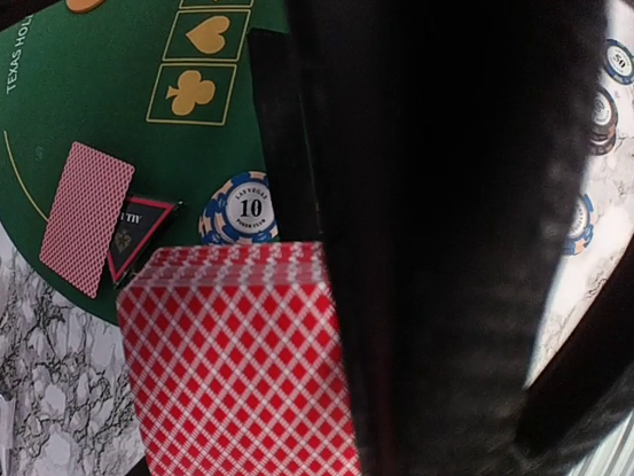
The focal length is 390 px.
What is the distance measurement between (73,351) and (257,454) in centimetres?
23.2

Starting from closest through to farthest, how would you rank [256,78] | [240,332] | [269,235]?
1. [240,332]
2. [256,78]
3. [269,235]

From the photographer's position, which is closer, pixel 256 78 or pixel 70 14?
pixel 256 78

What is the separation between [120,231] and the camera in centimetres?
21.4

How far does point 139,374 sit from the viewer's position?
2.25 inches

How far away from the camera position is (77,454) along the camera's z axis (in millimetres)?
218

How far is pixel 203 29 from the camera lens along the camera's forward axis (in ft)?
0.76

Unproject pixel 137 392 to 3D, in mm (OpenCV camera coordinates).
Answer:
(-31, 26, 57)

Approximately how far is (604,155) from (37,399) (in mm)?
450

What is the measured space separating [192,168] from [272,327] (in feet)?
0.63

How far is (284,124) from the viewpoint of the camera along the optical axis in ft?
0.35

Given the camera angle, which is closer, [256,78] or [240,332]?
[240,332]

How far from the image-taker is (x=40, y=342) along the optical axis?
22.5cm

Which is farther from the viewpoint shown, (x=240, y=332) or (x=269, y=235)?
(x=269, y=235)

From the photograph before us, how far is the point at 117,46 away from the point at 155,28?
0.03 m

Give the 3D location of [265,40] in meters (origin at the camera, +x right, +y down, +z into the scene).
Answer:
(-0.015, -0.058, 0.103)

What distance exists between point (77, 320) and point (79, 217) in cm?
7.1

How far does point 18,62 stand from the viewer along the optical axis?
0.790ft

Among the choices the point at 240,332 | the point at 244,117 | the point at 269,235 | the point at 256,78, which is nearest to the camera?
the point at 240,332

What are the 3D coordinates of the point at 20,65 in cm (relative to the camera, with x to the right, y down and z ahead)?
(-25.3, -14.8, 24.0)

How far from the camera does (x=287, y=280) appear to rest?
57 millimetres

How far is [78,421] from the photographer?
0.721ft

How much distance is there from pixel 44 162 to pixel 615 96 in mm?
426
